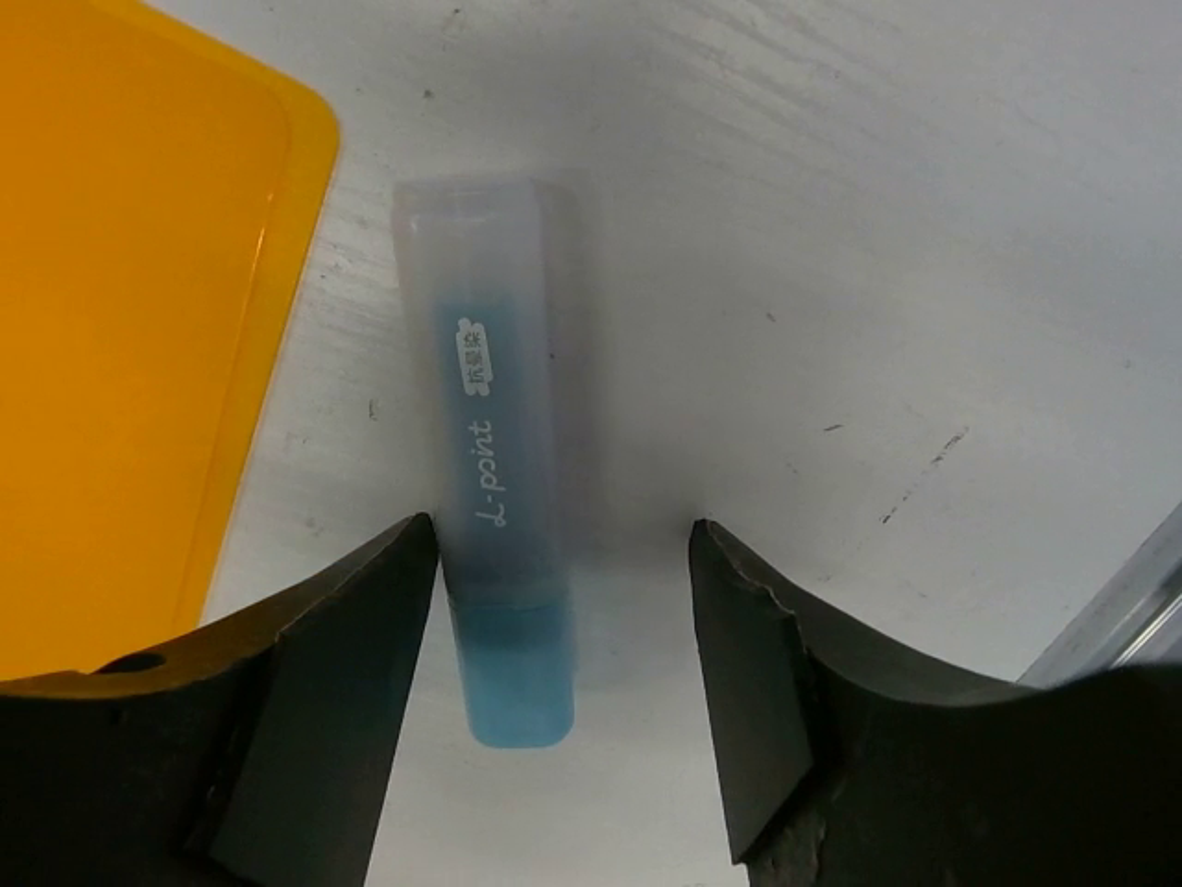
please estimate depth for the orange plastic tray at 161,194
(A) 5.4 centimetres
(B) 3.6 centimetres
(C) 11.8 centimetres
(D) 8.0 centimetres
(C)
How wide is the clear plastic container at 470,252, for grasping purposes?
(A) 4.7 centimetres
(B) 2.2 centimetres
(B)
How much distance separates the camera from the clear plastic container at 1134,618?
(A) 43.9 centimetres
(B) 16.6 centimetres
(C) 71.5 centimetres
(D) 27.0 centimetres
(B)
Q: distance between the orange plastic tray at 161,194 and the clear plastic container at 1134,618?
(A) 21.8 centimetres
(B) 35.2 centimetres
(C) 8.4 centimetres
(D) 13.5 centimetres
(A)
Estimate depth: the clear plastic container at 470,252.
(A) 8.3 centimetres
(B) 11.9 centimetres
(B)
